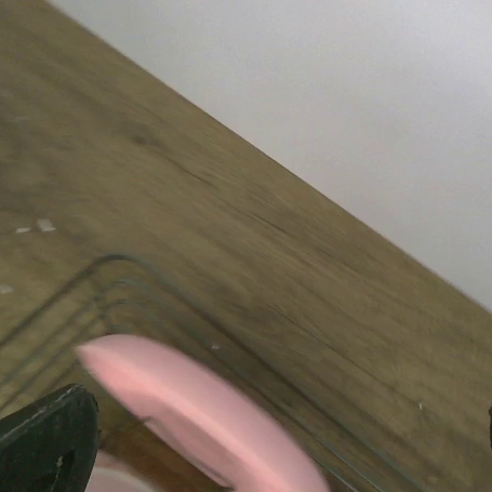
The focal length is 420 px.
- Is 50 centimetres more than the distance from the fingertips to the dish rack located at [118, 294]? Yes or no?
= yes
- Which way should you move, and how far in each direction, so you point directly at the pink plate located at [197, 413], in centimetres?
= left 4.4, down 7.4
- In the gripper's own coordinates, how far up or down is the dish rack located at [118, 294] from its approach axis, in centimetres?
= down 12.9
